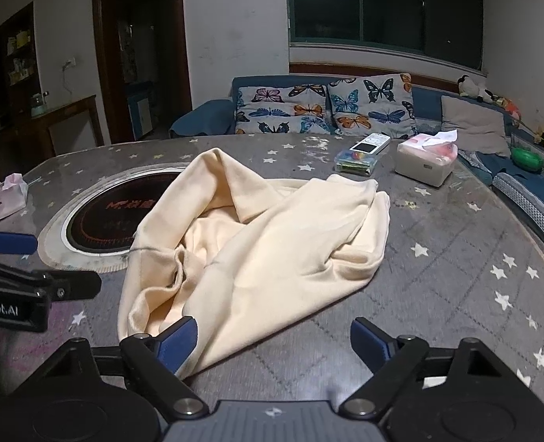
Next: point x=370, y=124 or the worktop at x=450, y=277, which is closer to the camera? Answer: The closer one is the worktop at x=450, y=277.
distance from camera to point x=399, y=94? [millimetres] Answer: 1811 millimetres or so.
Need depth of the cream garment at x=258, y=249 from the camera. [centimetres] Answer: It's roughly 26.7 centimetres from the lens.
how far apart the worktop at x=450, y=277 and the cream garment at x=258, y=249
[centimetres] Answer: About 19.9 centimetres.
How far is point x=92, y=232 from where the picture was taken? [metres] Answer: It's about 0.364 metres away.
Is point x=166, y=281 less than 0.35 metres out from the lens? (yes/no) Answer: Yes
